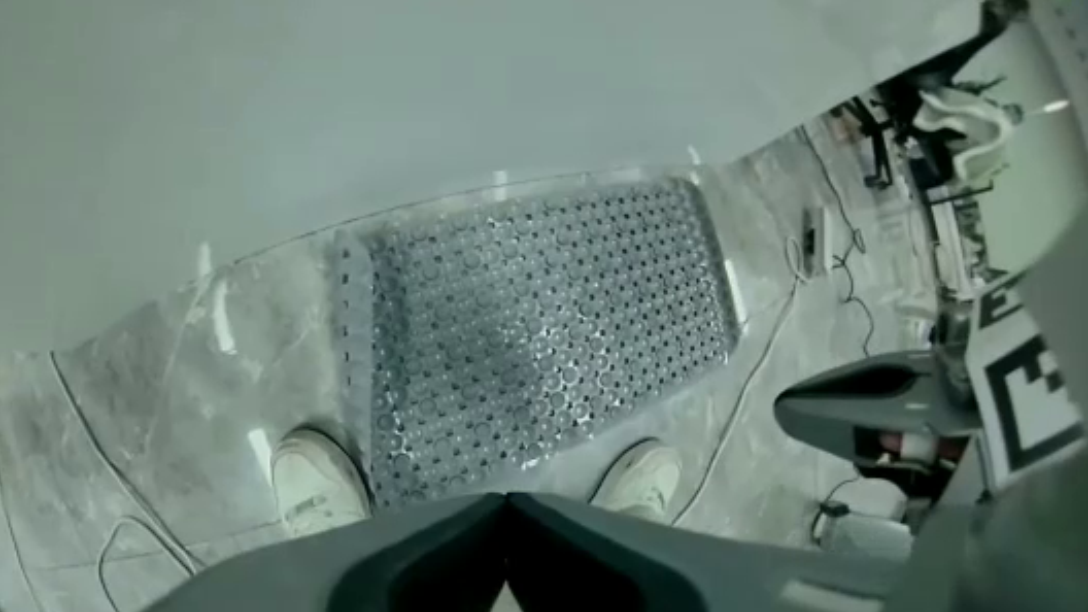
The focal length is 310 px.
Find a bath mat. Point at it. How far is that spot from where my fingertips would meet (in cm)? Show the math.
Where the fingertips would meet: pixel (528, 488), depth ≈ 11.0 cm
Bath mat: pixel (538, 330), depth ≈ 43.0 cm
Forward = object depth - fingertip depth = 43.0 - 11.0 = 32.0 cm
Right of the fingertips ≈ 3.7 cm
Down from the fingertips ≈ -7.4 cm
Total distance = √(forward² + right² + down²) = √(32.0² + 3.7² + (-7.4)²) = 33.1 cm
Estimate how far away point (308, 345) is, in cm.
36.2
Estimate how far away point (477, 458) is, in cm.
40.2
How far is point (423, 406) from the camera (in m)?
0.39
